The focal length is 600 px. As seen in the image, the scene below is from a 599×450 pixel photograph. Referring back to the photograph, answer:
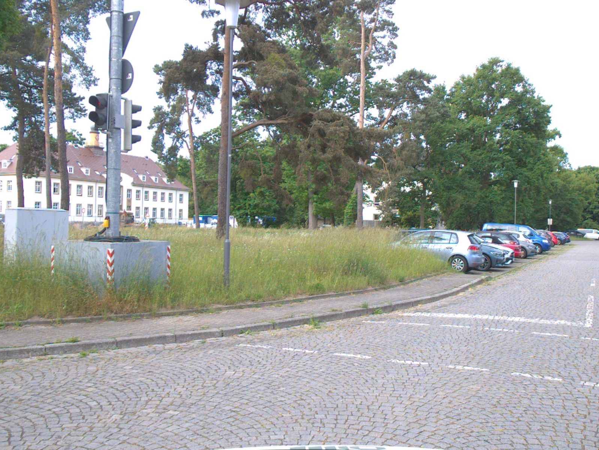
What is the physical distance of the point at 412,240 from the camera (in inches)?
719

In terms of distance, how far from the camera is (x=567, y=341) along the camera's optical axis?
27.7 feet

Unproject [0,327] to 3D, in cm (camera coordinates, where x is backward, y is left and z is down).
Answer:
(-839, 412, 135)

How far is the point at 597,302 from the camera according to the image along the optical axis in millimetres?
13195

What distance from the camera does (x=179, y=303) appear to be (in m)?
10.1

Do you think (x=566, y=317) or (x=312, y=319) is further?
(x=566, y=317)

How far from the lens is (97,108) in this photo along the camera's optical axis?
1025 centimetres

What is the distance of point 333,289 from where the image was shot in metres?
13.0

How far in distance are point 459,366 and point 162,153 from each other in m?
70.1

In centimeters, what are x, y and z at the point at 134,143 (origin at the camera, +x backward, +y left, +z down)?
(-1066, 290, -136)

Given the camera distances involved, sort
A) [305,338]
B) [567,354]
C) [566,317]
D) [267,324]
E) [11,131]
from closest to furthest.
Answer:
[567,354]
[305,338]
[267,324]
[566,317]
[11,131]

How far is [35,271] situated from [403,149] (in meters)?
65.9

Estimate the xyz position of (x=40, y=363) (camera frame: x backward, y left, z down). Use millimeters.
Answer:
(-6983, 2967, 1517)

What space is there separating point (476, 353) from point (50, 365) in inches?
198

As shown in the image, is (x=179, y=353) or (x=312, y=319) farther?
(x=312, y=319)

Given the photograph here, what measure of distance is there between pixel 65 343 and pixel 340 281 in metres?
6.91

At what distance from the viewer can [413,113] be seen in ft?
229

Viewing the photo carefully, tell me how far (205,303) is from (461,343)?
439cm

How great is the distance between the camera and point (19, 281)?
30.3 ft

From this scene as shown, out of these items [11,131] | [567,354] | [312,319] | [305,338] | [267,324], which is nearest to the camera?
[567,354]

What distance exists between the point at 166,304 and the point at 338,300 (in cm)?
382

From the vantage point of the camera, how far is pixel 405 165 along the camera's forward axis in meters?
72.8

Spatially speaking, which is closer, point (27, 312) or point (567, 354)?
point (567, 354)
